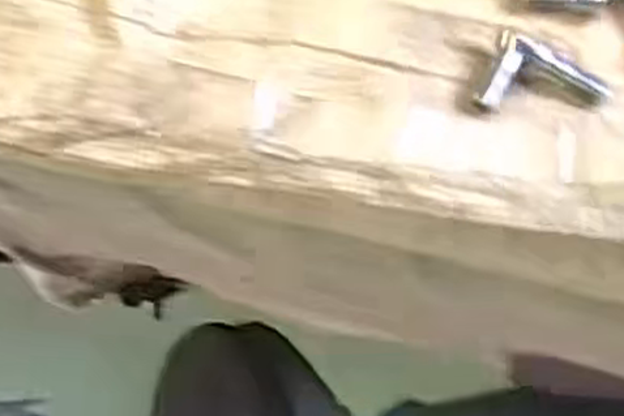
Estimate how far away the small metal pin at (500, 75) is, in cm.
42.0
